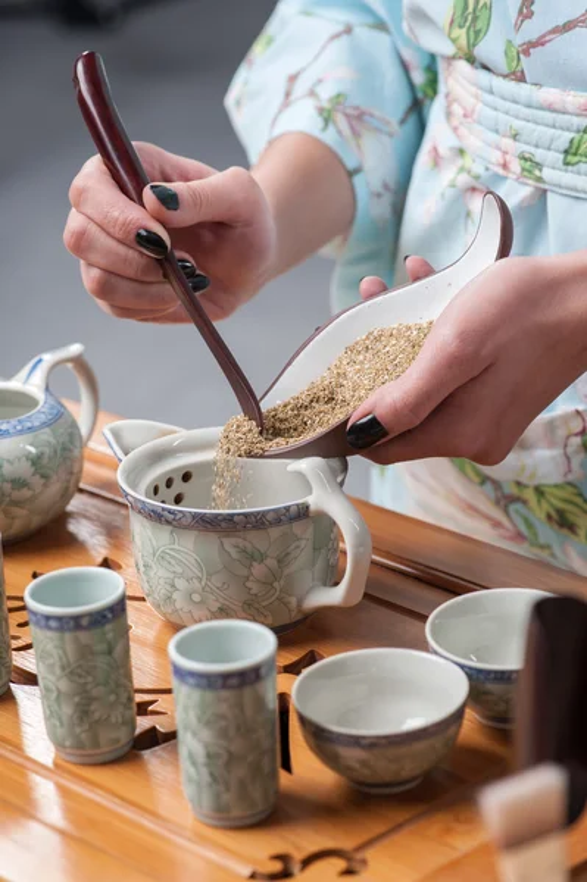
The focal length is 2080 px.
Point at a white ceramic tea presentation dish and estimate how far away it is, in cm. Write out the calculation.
Pixel: (387, 315)
Edge pixels: (267, 453), (508, 212)
Span in the image = sqrt((508 - 267)**2 + (453 - 212)**2) = 341 px
True span ~ 14.6 cm
Depth = focal length * true span / span in the image = 2080 * 14.6 / 341 = 89.1 cm
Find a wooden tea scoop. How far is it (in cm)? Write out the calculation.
Pixel: (133, 190)
Edge pixels: (77, 61), (259, 428)
Span in the image = sqrt((259 - 77)**2 + (428 - 61)**2) = 410 px
True span ~ 17.4 cm
Depth = focal length * true span / span in the image = 2080 * 17.4 / 410 = 88.3 cm
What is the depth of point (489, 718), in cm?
75.2
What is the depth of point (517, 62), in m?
0.920
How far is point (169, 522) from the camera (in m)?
0.792
